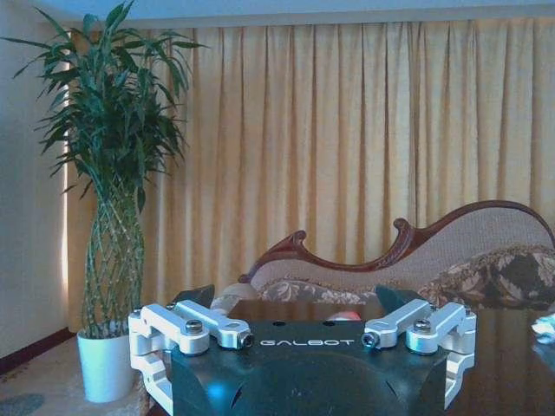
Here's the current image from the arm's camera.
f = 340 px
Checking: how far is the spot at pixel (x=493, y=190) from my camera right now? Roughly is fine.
roughly 2.4 m
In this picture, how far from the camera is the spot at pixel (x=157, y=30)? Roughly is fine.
roughly 2.5 m
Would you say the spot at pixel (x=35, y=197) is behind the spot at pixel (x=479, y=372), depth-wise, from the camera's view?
yep
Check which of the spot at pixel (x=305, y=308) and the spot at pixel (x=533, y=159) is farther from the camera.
the spot at pixel (x=533, y=159)
